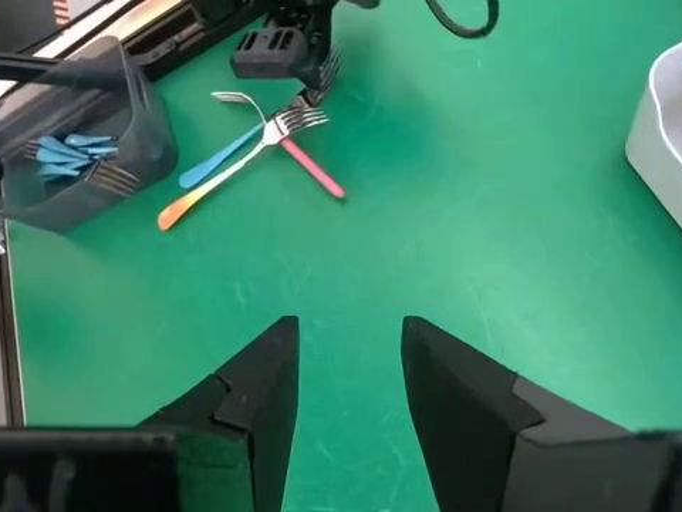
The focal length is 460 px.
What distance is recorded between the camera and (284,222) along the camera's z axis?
43.7 cm

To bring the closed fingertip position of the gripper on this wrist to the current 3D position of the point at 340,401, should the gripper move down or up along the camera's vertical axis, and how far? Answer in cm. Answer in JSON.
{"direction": "down", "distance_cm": 9.8}

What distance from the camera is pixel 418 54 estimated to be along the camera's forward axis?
1.500 feet

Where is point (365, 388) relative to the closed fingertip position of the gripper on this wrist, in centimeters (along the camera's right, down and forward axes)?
(1.7, 8.7, 26.0)

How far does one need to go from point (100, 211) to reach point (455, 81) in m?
0.398

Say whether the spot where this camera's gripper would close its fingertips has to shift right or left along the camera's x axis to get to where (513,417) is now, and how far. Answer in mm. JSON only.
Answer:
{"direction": "right", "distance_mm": 21}

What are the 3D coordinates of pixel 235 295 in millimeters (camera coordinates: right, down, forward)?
(-100, 37, 427)

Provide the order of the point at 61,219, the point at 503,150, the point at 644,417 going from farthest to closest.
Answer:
the point at 61,219, the point at 503,150, the point at 644,417

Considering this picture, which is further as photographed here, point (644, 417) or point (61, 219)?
point (61, 219)

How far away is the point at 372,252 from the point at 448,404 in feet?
1.069

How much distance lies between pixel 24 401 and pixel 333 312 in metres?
0.344

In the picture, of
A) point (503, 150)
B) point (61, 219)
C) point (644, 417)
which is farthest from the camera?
point (61, 219)

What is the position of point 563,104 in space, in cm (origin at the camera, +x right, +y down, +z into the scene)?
(18.7, -12.8, 40.3)

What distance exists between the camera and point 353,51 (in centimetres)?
48.0

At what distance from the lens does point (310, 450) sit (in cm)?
36.5

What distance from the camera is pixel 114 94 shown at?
0.524 meters

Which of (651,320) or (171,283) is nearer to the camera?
(651,320)

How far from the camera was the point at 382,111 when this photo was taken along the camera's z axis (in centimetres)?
44.7

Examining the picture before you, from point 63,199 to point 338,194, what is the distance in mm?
291

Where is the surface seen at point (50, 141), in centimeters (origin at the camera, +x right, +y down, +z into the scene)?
(-34.9, -13.8, 52.5)

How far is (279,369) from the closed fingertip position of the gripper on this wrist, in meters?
0.035

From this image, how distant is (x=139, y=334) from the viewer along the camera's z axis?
1.444ft

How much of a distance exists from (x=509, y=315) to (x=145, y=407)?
0.329m

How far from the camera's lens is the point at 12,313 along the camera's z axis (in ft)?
1.624

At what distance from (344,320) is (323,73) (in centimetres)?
23.9

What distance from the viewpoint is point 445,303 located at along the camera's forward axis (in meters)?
0.375

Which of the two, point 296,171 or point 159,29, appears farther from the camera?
point 159,29
